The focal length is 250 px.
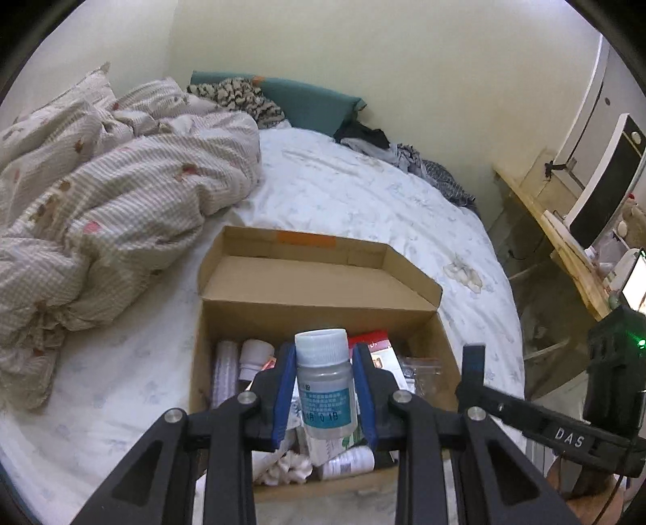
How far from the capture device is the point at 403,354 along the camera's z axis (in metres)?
0.341

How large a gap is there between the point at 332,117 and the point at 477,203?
30.06 inches

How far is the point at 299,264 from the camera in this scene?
0.396 m

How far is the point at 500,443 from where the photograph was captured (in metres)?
0.050

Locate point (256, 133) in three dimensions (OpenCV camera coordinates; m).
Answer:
(-0.160, -0.357, 0.500)

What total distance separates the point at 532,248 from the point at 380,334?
1.159m

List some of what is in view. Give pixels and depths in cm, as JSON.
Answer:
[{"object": "upright white bottle", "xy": [325, 387], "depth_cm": 11.4}, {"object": "open box", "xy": [315, 299], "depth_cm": 26.9}]

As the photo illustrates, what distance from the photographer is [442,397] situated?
0.264m

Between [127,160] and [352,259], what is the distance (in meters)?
0.397

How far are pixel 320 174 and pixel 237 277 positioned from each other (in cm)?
49.7

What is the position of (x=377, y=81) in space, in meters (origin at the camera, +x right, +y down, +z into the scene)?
(0.218, -0.834, 0.760)

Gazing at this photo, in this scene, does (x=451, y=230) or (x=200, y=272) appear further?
(x=451, y=230)

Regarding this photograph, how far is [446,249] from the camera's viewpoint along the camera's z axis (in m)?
0.554

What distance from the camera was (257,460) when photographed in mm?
163

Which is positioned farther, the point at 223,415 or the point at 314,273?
the point at 314,273

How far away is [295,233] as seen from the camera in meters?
0.404

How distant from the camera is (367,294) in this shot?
0.312 m

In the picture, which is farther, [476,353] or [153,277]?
[153,277]
